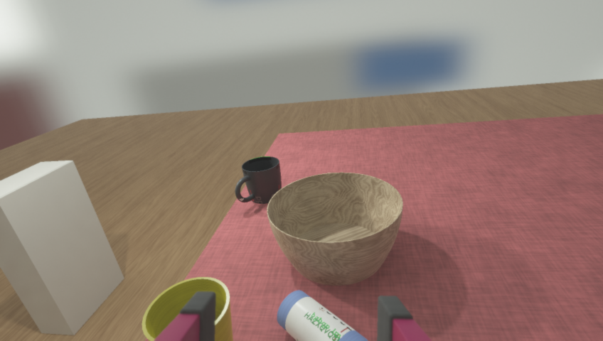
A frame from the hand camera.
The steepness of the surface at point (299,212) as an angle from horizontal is 72°.
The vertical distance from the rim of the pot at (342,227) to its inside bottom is 3.3 inches.
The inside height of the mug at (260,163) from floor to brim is 2.8 inches.
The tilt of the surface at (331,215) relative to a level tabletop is 67°.
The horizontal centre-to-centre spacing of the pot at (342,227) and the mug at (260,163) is 9.4 inches.
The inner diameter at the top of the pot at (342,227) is 7.3 inches.
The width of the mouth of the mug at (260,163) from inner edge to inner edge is 2.9 inches.
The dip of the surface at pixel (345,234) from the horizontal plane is 0°.
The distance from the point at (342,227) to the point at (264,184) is 7.1 inches.
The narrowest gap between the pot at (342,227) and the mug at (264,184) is 4.2 inches.
